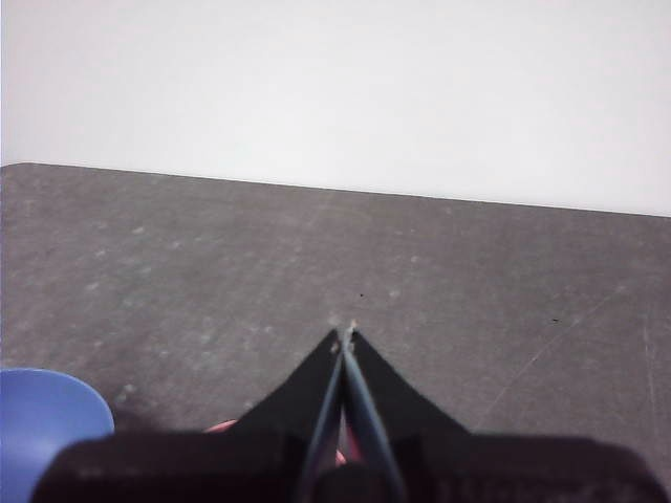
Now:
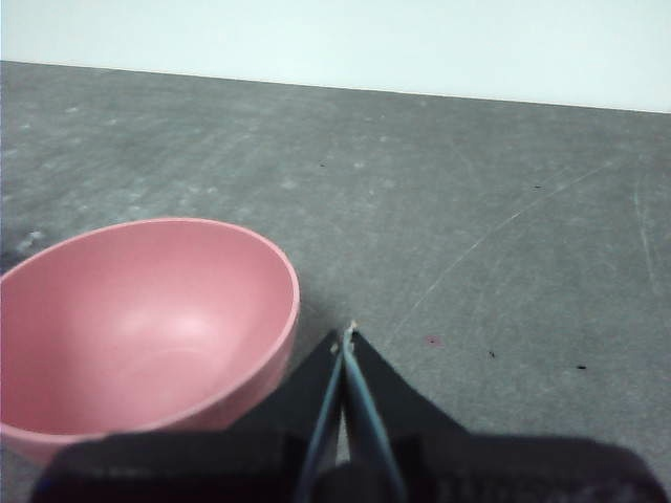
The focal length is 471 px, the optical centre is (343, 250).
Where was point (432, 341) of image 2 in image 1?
out of view
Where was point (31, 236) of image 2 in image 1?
[125, 389]
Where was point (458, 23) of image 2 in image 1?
[479, 140]
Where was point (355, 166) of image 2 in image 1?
[391, 295]
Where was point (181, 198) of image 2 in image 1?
[244, 340]
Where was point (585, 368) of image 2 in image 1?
out of view
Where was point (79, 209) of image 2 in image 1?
[160, 355]
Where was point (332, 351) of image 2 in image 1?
on the gripper
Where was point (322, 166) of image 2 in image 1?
[361, 296]
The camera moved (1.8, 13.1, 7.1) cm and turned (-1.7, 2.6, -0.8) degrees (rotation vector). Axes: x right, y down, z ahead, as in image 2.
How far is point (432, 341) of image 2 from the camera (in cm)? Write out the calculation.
In image 1: out of view, so can't triangulate
Depth by eye ≈ 30.4 cm
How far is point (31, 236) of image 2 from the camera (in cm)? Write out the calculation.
In image 1: (125, 389)
Lens distortion: small
Without the rotation = (125, 389) rotated by (1.7, -2.6, 0.8) degrees = (99, 374)
Shift in y = 374 − 236 = 138 px
Pixels from centre = 374 − 250 = 124 px
Depth = (focal length × move down − pixels from centre × move ahead) / shift = (471 × 13.1 − 124 × 7.1) / 138 = (6170.1 − 880.4) / 138 = 5289.7 / 138 = 38.3 cm
